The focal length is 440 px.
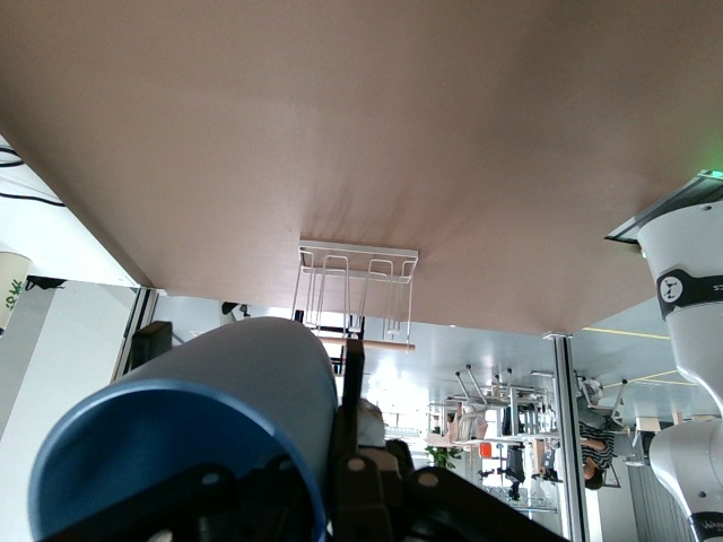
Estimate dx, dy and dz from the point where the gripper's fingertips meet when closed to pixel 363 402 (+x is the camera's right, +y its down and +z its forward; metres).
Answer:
(0.010, -0.008, 0.012)

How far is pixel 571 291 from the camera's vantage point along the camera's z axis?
3.151 feet

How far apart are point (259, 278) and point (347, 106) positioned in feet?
2.016

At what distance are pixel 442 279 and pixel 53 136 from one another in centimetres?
72.6

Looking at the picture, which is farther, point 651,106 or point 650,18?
point 651,106

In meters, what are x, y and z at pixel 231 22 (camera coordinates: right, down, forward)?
(-0.127, -0.239, 0.413)

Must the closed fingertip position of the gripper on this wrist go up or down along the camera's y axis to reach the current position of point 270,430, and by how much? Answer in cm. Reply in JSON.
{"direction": "up", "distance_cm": 2.1}

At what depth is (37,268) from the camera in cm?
109.3

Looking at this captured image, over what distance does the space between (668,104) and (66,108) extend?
0.702 meters

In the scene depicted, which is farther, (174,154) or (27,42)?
(174,154)

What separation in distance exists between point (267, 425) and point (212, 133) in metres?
0.535

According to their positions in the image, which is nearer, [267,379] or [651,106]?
[267,379]

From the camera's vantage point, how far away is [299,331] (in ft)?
0.546

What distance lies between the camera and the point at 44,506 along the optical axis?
0.123 meters

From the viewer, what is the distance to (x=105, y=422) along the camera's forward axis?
0.142 metres

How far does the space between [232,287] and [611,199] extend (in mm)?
857

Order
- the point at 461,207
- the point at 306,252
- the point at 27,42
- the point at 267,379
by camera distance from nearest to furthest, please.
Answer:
the point at 267,379 → the point at 27,42 → the point at 461,207 → the point at 306,252

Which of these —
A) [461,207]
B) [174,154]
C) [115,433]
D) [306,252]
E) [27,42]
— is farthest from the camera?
[306,252]

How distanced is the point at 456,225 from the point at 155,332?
59.8 cm

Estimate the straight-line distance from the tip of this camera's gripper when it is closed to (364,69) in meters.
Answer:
0.396

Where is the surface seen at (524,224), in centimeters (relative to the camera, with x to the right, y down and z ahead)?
(26.1, -7.9, 71.1)

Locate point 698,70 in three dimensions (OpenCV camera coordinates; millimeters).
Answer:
(325, -197, 421)

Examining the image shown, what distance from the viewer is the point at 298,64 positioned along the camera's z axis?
45.3 centimetres

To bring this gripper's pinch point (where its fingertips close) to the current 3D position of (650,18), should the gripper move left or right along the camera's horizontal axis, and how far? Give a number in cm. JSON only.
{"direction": "right", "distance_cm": 26.0}

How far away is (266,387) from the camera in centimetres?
11.8

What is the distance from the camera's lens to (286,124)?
0.538m

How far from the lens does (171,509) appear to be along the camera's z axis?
9.8 cm
